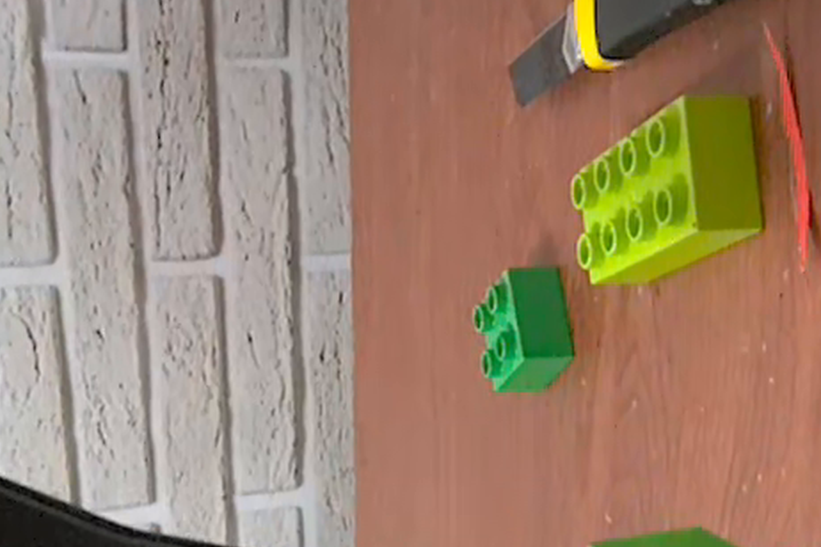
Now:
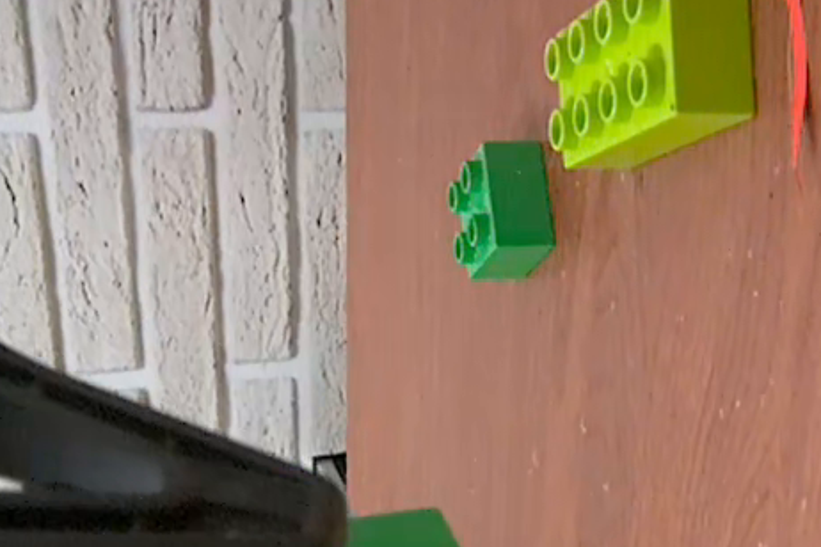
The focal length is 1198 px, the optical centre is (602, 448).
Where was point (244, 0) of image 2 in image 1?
[252, 157]
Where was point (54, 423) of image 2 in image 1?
moved
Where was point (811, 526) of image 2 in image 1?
out of view
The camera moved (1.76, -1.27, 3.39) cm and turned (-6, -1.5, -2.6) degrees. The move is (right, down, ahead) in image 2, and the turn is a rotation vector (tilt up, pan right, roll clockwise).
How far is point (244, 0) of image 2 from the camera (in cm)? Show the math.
Match in image 1: (252, 157)
Lens distortion: small, but non-square pixels can throw off triangulation
Estimated depth ≈ 65.5 cm
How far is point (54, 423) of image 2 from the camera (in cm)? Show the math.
Match in image 1: it moved, so can't triangulate
Estimated depth ≈ 12.5 cm
